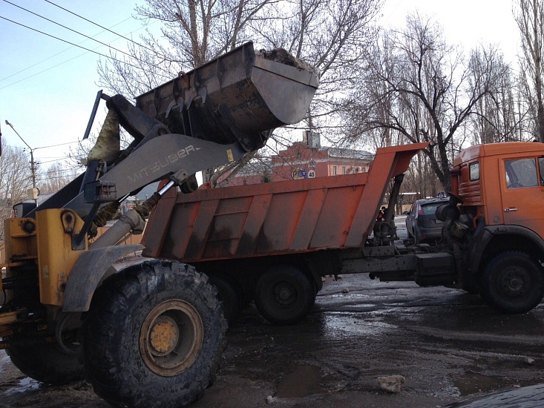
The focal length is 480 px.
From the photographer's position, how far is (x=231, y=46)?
529 inches

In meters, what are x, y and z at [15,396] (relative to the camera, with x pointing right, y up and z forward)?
(-2.70, -2.02, 5.05)

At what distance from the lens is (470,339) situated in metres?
6.32

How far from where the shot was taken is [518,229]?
7.40 m

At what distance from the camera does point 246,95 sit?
16.1 ft

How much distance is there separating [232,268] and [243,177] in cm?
701

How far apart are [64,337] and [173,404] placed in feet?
4.09

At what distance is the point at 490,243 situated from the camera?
7.62 m

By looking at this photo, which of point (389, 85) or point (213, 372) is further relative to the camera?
point (389, 85)

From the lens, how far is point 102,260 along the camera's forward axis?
383cm

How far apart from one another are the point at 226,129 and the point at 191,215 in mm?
3049

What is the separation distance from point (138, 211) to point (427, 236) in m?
10.7

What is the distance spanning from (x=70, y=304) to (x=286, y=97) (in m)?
2.89

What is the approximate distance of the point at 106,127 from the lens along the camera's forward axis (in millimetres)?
4754

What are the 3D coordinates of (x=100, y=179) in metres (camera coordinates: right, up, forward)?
(-1.46, 0.21, 4.10)

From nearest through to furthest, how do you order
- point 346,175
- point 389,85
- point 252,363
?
point 252,363 < point 346,175 < point 389,85

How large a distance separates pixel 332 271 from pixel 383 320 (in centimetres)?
110

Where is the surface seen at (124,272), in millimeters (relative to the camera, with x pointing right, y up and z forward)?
(-1251, -581, 4070)

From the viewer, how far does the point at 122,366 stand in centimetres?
372

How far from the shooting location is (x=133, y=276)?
158 inches

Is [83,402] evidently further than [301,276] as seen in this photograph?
No

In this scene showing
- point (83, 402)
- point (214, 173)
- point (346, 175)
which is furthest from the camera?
point (214, 173)
